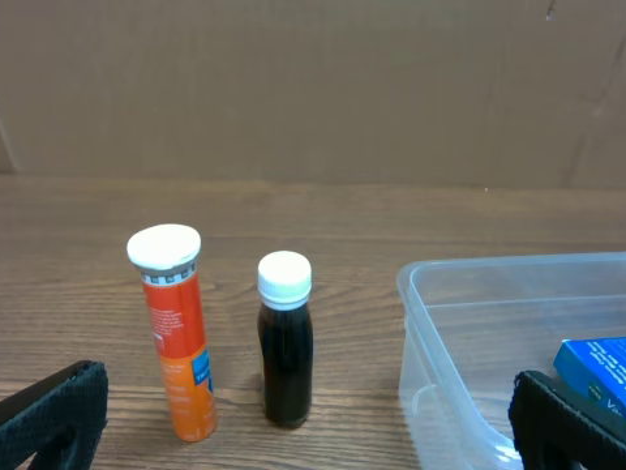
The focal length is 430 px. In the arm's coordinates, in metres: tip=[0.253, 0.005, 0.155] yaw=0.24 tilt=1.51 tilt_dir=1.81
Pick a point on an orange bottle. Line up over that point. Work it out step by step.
Orange bottle: pixel (163, 248)
Spot straight below the gripper: below the image
Offset right in the image: about -0.067 m
Offset up in the image: about 0.102 m
Image right, in the arm's axes = (cos(yaw), sin(yaw)) = (cos(0.24), sin(0.24)) = (0.971, 0.238)
Image up, in the arm's axes = (-sin(yaw), cos(yaw)) = (-0.238, 0.971)
Move = offset right * image right + offset up * image up = -0.067 * (0.971, 0.238) + 0.102 * (-0.238, 0.971) = (-0.089, 0.083) m
New position = tip + move = (0.253, 0.005) + (-0.089, 0.083) = (0.164, 0.088) m
Length of the move = sqrt((-0.089)^2 + 0.083^2) = 0.122 m
Lined up to begin with (within 0.02 m)? 0.122 >= 0.02, so no
